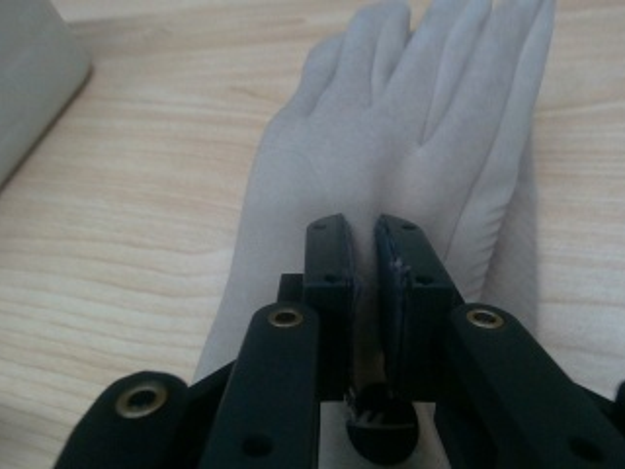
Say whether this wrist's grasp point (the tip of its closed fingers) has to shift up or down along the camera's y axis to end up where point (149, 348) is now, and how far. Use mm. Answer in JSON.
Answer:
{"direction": "down", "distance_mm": 32}

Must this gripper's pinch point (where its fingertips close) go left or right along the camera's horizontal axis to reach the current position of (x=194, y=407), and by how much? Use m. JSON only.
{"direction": "left", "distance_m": 0.027}

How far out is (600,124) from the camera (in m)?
0.154

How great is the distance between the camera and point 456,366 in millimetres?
66

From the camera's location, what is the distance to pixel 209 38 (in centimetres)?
25.7

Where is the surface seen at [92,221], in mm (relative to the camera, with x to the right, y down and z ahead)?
(-99, -6, 192)

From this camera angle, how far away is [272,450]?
48 millimetres

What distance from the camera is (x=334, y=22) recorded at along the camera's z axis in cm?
23.3

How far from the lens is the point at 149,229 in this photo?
0.180m

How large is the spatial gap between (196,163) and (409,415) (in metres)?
0.152

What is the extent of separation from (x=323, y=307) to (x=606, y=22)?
19.6 centimetres

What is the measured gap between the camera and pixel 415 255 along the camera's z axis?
0.085m

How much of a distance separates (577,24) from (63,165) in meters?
0.256

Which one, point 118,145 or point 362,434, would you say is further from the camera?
point 118,145

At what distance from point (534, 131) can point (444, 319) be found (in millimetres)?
117

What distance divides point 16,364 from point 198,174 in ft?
0.333

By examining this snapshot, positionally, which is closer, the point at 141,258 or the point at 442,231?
the point at 442,231

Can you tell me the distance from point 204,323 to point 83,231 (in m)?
0.083

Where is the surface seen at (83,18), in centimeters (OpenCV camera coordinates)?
(-17.2, -16.2, 31.8)

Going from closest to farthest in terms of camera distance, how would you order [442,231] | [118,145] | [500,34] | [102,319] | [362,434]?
[362,434], [442,231], [500,34], [102,319], [118,145]

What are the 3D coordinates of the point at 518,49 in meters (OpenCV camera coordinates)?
(0.064, -0.057, 0.130)

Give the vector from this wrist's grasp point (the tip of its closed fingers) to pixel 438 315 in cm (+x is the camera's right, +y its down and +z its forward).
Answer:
(1.2, 0.6, -3.7)

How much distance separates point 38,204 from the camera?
208mm

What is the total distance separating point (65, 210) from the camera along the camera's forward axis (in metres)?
0.201

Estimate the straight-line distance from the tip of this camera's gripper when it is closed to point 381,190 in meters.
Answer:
0.024

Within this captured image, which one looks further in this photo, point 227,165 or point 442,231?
point 227,165

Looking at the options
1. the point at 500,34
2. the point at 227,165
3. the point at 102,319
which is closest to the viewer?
the point at 500,34
